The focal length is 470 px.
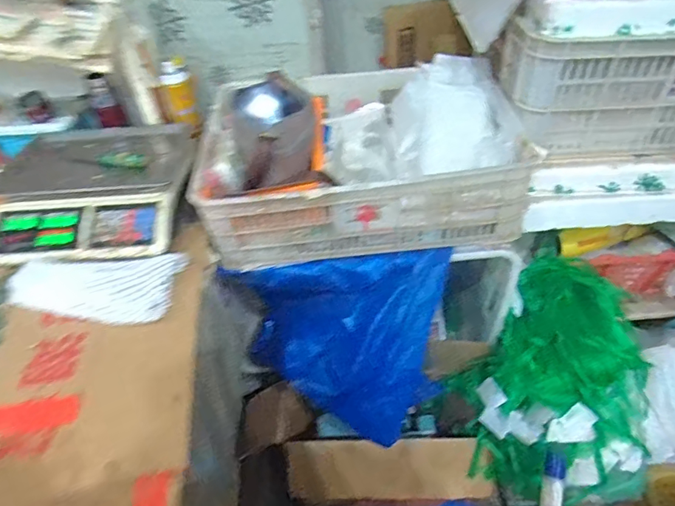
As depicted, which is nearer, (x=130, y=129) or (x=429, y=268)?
(x=429, y=268)

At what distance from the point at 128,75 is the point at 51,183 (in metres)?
0.255

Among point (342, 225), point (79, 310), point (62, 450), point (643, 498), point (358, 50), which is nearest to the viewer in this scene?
point (62, 450)

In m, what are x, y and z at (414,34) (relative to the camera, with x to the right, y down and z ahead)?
(0.191, -0.542, 1.149)

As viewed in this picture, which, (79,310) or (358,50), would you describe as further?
(358,50)

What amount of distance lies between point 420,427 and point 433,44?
94.3 centimetres

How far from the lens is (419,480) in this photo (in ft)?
3.372

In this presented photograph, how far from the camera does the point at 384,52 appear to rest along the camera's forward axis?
1189mm

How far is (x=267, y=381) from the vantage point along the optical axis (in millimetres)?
1175

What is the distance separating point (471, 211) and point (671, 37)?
41.6cm

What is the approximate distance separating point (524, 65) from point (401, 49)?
0.434 m

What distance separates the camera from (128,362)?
0.658m

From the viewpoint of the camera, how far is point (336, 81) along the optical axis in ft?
3.349

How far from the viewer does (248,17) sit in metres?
0.984

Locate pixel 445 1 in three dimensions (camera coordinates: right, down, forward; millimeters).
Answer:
(250, -584, 1075)

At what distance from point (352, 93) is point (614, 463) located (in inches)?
36.53

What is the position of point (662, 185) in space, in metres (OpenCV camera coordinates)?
(0.629, -0.131, 0.905)

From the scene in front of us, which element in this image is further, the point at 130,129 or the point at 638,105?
the point at 130,129

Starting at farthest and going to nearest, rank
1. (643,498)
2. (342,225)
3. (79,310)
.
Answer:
1. (643,498)
2. (342,225)
3. (79,310)

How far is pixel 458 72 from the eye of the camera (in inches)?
38.39

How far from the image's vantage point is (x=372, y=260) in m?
0.890

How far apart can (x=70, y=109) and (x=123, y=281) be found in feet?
1.841

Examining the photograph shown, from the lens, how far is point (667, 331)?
130.9cm
